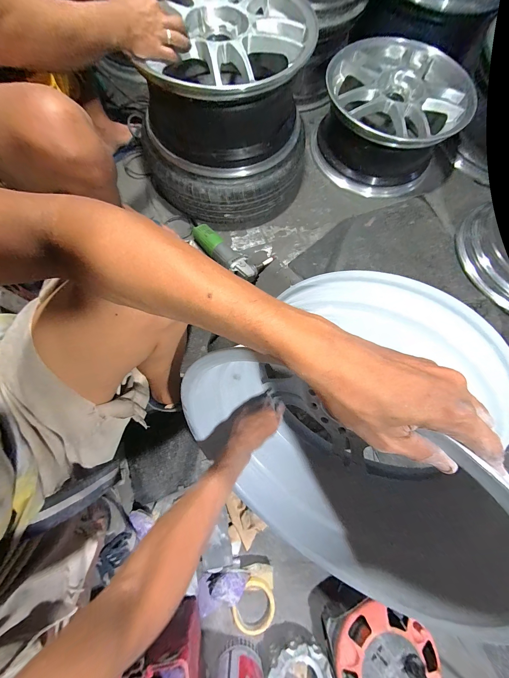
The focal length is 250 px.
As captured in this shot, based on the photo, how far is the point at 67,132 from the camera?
1.163 feet

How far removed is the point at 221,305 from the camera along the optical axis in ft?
0.548

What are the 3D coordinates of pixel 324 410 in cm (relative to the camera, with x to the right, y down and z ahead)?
(13.7, 14.1, 48.5)

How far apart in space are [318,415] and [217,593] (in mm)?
459

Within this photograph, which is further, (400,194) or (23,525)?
(400,194)

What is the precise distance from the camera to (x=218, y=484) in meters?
0.379

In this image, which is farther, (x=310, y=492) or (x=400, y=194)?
(x=400, y=194)

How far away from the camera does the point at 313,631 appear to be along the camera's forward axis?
0.521 m

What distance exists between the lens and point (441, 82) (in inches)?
32.18

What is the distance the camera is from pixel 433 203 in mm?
880

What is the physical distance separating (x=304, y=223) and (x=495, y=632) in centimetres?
91.7

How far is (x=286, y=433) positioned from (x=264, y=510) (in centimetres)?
16.3

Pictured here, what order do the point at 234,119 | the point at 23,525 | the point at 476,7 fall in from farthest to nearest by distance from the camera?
1. the point at 476,7
2. the point at 234,119
3. the point at 23,525

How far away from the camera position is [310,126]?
3.314ft

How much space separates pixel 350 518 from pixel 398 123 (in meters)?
1.109

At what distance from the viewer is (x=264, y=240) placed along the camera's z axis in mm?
816

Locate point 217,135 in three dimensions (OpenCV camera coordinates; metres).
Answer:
(-0.094, -0.519, 0.629)

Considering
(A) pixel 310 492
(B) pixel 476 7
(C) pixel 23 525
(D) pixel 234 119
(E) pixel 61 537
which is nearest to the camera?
(C) pixel 23 525

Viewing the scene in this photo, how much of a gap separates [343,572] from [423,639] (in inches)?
9.79

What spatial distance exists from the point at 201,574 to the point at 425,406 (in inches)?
27.47

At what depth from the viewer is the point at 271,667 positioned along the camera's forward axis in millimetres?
478

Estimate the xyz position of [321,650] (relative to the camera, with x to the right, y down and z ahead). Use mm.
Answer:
(135, 625, 494)

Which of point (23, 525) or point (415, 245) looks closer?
point (23, 525)
